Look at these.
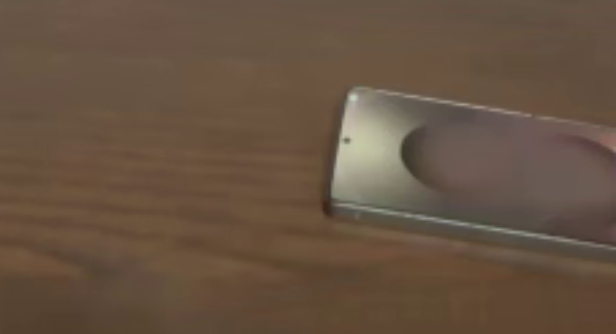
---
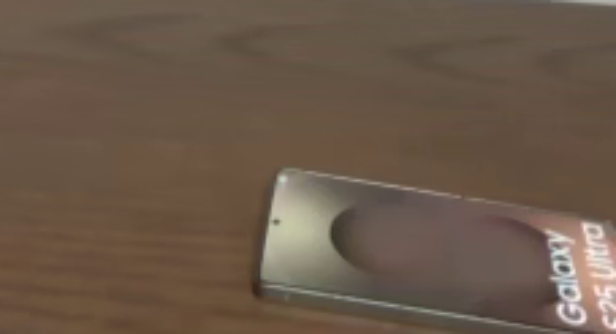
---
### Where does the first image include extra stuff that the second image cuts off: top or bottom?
bottom

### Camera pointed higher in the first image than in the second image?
no

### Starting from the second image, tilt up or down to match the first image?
down

